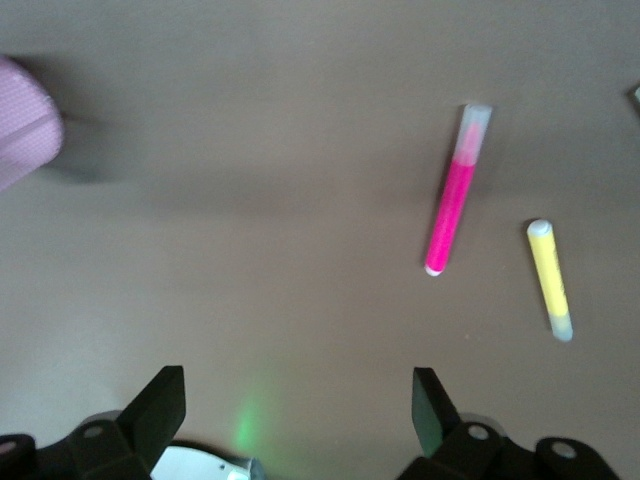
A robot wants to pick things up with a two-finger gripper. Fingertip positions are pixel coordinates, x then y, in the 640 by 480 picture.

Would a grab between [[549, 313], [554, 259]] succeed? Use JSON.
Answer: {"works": false, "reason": "too_narrow"}

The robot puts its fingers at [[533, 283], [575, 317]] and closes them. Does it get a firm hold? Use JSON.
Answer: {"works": false, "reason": "slips"}

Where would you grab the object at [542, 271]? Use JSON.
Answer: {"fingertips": [[527, 289], [575, 277]]}

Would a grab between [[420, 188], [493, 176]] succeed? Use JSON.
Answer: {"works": true}

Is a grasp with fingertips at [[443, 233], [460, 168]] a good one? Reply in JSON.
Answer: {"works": false, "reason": "too_narrow"}

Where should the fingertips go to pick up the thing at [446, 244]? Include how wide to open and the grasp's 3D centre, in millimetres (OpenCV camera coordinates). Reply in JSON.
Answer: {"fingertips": [[425, 197], [478, 202]], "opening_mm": 37, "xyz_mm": [93, -32, 278]}

